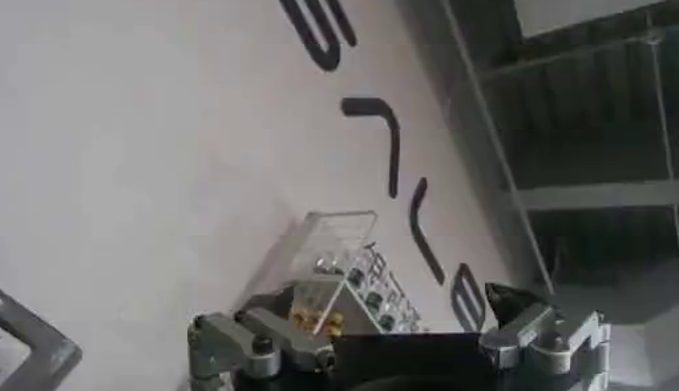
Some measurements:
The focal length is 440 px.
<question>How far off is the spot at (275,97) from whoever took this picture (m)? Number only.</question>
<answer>1.57</answer>
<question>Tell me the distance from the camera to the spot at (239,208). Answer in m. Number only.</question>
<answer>1.41</answer>
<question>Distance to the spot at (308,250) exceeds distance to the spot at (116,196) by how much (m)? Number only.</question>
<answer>0.48</answer>
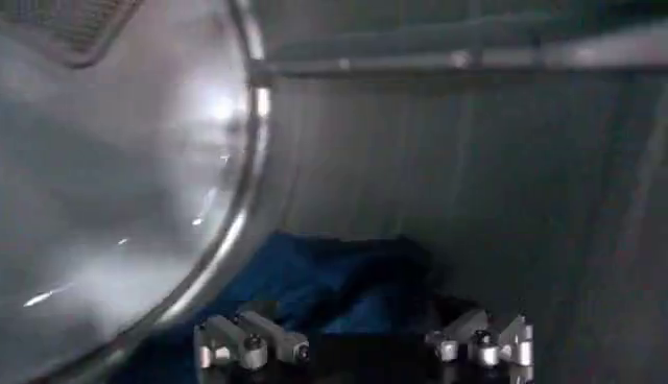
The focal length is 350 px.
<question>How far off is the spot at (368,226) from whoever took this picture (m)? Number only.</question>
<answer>0.35</answer>
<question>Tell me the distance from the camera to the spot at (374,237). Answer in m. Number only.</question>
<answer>0.35</answer>
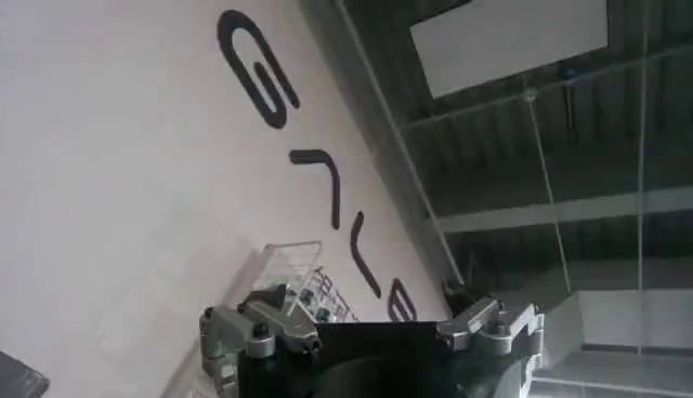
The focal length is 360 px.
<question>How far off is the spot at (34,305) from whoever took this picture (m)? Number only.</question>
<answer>0.89</answer>
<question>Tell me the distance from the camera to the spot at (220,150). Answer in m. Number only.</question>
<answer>1.48</answer>
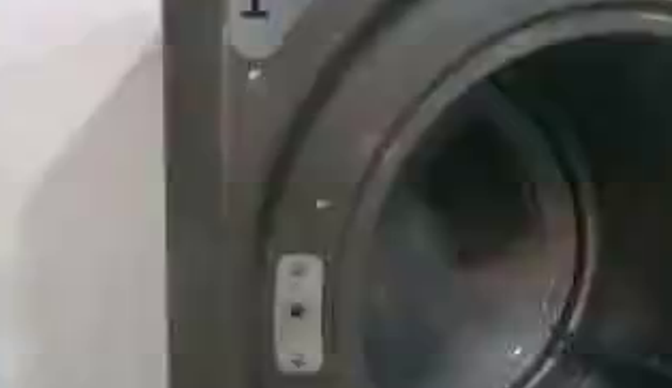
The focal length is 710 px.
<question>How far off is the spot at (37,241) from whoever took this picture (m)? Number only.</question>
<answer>0.08</answer>
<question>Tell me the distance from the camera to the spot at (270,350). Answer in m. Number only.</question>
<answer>0.04</answer>
